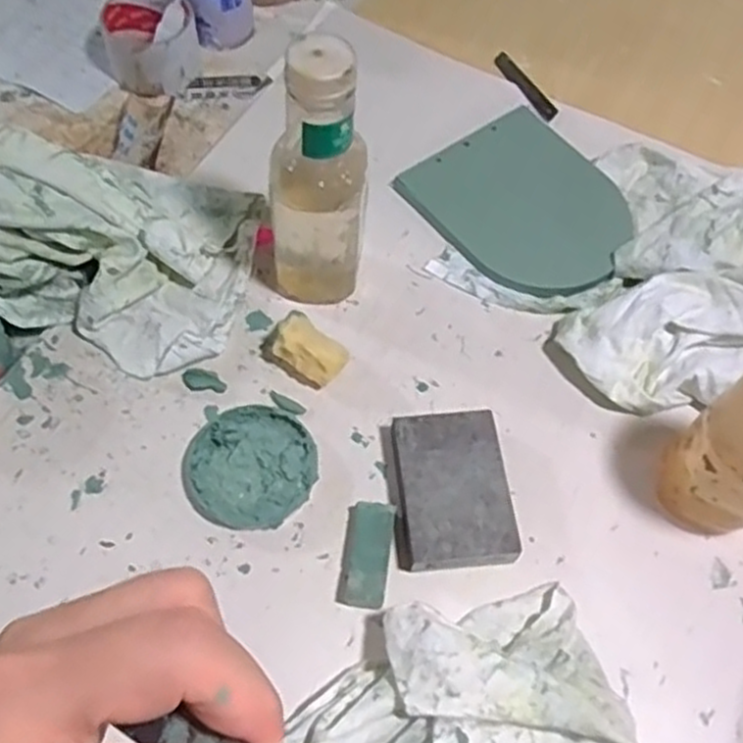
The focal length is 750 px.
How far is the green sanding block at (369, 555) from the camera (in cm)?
46.9
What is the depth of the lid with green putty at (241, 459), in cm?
49.2
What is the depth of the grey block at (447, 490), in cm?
48.7
